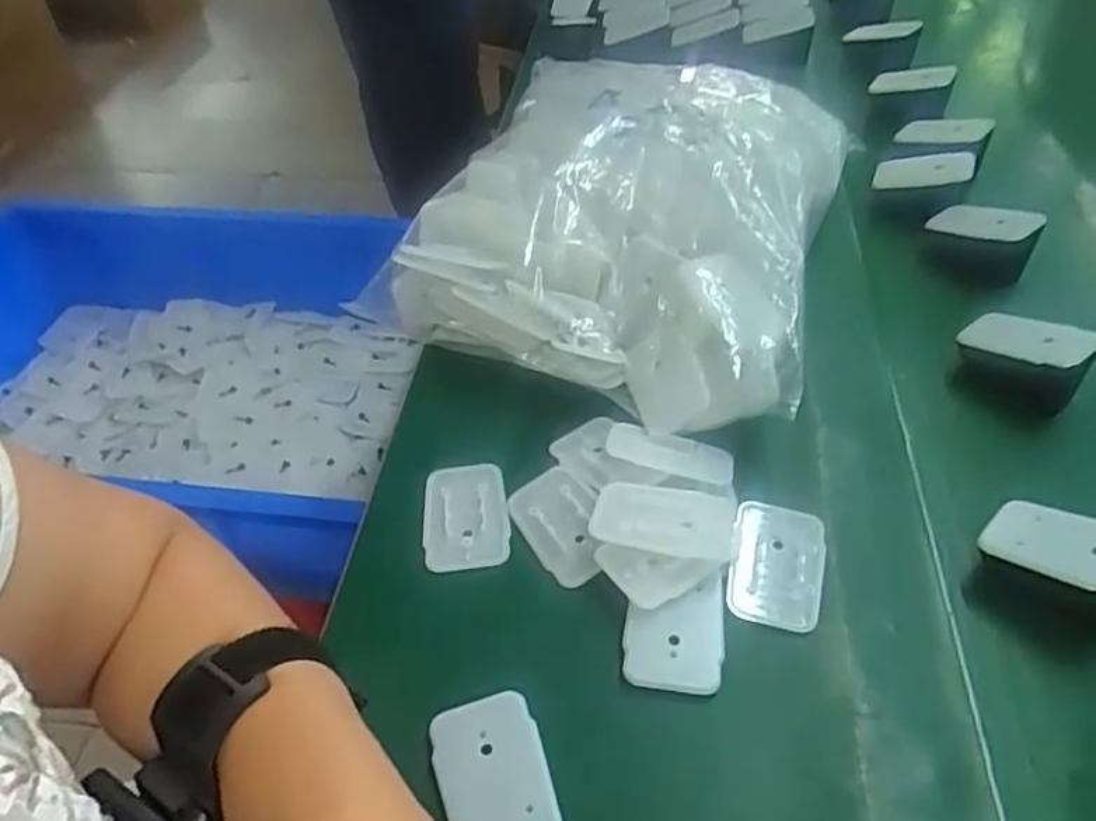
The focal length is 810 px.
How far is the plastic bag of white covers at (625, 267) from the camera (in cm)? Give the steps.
Edge pixels: (348, 306), (803, 306)
True size: about 31.0 cm
Apparent size = 803 - 348 = 455 px
Distance = focal length * true size / apparent size = 810 * 31.0 / 455 = 55.2 cm
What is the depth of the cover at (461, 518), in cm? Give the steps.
Edge pixels: (467, 465), (467, 570)
True size: about 5.7 cm
Apparent size = 570 - 465 = 105 px
Distance = focal length * true size / apparent size = 810 * 5.7 / 105 = 44.0 cm
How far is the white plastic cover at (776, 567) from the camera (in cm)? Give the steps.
Edge pixels: (787, 508), (768, 627)
True size: about 6.0 cm
Apparent size = sqrt((787 - 768)^2 + (627 - 508)^2) = 121 px
Distance = focal length * true size / apparent size = 810 * 6.0 / 121 = 40.2 cm
